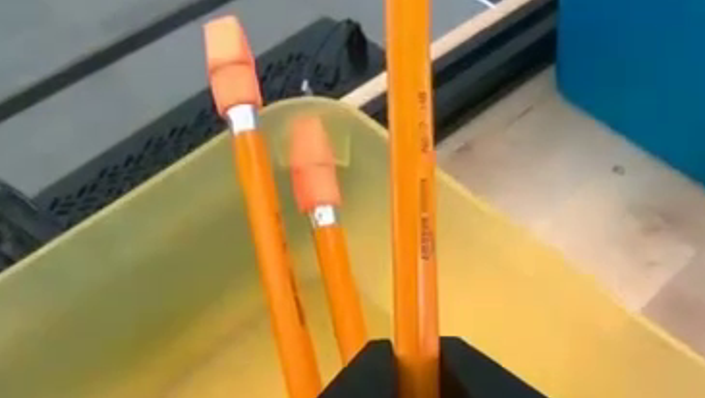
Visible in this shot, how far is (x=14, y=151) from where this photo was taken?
1.41 m

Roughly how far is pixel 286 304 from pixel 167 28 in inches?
65.73

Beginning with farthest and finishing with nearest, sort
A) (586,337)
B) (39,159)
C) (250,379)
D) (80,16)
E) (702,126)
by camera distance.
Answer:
1. (80,16)
2. (39,159)
3. (702,126)
4. (250,379)
5. (586,337)

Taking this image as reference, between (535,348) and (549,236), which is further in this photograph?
(549,236)

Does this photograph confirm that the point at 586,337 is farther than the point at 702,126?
No

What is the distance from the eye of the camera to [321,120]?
156 millimetres

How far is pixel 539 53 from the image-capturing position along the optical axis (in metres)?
0.26

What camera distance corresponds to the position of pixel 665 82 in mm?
207

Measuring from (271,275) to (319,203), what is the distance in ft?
0.07

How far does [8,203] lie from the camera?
0.18 meters

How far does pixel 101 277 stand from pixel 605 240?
154 mm

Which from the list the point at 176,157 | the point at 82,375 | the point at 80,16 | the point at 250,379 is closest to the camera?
the point at 82,375

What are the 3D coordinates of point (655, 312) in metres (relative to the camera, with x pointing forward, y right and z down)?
(0.187, 0.092, 0.034)

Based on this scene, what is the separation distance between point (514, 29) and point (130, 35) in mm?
1577

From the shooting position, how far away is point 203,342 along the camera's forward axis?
18.4 centimetres

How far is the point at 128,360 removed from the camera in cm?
16.7

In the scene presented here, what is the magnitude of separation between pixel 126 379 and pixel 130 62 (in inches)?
60.55

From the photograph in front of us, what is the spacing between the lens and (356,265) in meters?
0.19

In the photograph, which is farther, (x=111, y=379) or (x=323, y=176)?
(x=111, y=379)

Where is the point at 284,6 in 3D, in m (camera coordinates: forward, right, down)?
(1.685, -0.176, -0.497)

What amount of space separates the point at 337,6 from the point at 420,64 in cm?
164.5

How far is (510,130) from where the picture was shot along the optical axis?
0.24 m

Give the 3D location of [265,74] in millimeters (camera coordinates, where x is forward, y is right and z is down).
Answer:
(655, -89, -126)
